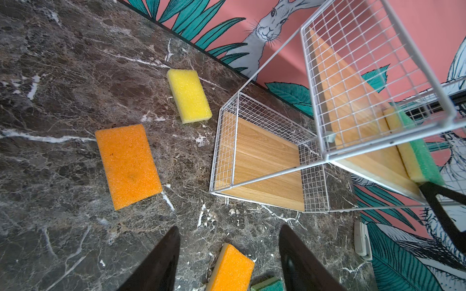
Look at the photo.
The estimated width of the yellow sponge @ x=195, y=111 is 69 millimetres.
